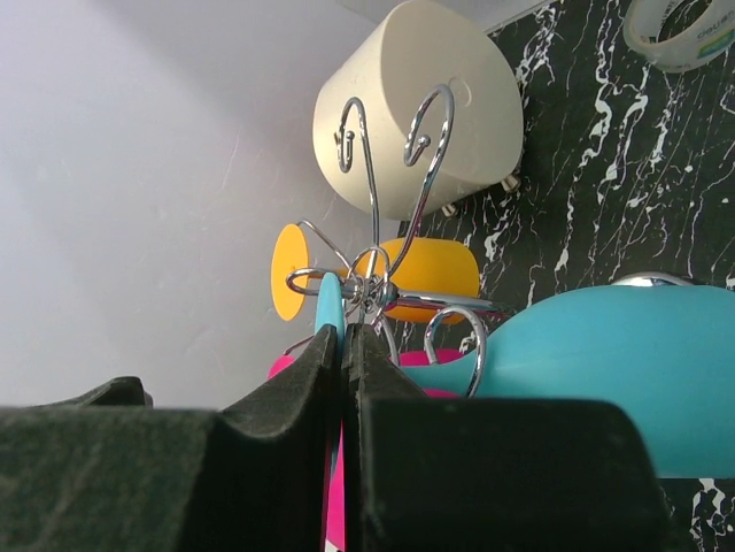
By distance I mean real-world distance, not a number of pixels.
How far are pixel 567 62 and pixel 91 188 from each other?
685 millimetres

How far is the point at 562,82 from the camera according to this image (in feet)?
1.904

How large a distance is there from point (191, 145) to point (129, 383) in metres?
0.554

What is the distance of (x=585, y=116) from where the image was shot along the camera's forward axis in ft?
1.775

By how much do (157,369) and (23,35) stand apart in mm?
506

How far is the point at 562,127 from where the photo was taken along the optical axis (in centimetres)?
56.9

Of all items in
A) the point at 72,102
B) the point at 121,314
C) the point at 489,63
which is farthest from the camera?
the point at 121,314

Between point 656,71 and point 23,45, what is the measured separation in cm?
78.1

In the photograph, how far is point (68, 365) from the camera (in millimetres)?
678

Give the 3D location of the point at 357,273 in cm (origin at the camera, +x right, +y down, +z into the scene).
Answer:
(-0.7, -0.5, 30.9)

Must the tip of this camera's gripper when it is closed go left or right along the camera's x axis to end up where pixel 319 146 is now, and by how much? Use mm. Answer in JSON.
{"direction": "left", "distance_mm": 57}

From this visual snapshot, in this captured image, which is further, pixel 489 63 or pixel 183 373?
pixel 183 373

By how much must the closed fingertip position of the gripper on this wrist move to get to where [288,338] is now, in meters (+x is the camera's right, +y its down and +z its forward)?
(-0.138, 0.091, 0.685)

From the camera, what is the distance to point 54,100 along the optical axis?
62.2 cm

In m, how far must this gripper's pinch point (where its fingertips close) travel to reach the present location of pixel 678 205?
0.426

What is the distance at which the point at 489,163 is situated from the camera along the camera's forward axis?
0.558m

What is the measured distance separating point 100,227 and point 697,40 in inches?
30.00

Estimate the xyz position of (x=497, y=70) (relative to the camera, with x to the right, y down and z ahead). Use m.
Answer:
(0.172, -0.278, 0.595)

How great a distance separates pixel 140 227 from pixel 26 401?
0.306m

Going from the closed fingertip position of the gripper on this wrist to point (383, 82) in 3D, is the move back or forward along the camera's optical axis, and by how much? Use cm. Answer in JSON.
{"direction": "forward", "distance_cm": 33.6}

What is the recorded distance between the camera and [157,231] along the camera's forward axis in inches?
27.84

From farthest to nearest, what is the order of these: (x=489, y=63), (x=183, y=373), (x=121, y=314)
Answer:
(x=183, y=373) → (x=121, y=314) → (x=489, y=63)

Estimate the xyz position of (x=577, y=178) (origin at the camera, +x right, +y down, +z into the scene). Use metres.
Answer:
(0.249, -0.121, 0.535)

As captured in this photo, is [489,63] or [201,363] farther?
[201,363]

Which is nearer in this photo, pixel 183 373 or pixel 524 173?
pixel 524 173

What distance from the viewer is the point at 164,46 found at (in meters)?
0.674

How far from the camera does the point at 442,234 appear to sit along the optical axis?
74.7 centimetres
